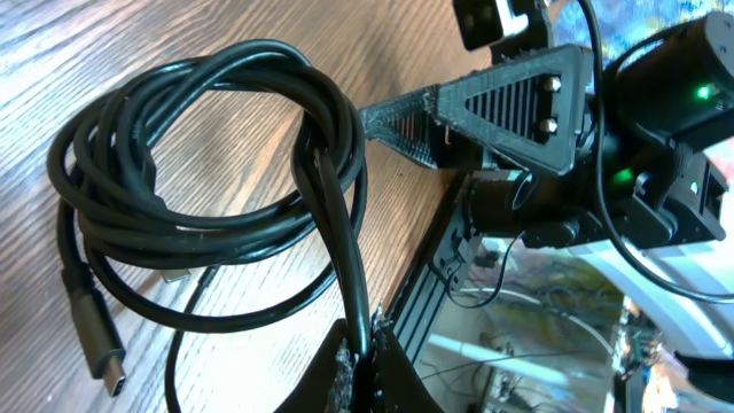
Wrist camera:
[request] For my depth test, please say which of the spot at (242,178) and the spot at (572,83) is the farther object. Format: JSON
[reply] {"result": "spot at (242,178)"}
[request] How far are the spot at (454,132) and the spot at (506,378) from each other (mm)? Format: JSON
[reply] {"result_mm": 2498}
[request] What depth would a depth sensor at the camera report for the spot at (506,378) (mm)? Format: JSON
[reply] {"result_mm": 2354}
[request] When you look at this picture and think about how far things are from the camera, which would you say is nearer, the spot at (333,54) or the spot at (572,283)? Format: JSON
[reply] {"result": "spot at (333,54)"}
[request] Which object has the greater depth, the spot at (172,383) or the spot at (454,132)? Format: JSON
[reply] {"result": "spot at (454,132)"}
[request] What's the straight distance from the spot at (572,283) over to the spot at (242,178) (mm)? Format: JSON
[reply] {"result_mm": 1411}
